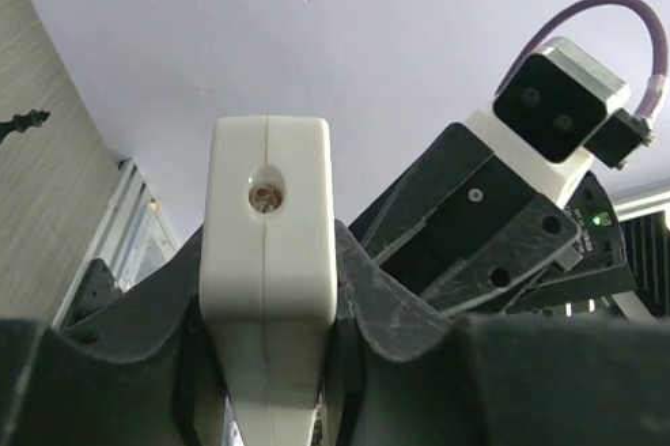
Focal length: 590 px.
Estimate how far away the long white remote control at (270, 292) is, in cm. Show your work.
True span ≈ 2.0 cm
Edges: (199, 292), (336, 292)
Span in pixels = 336 − 199 = 137 px
Depth = focal length × true span / span in pixels = 590 × 2.0 / 137 = 8.6 cm
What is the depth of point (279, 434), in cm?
13.2
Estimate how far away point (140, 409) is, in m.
0.054
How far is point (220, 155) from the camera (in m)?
0.095
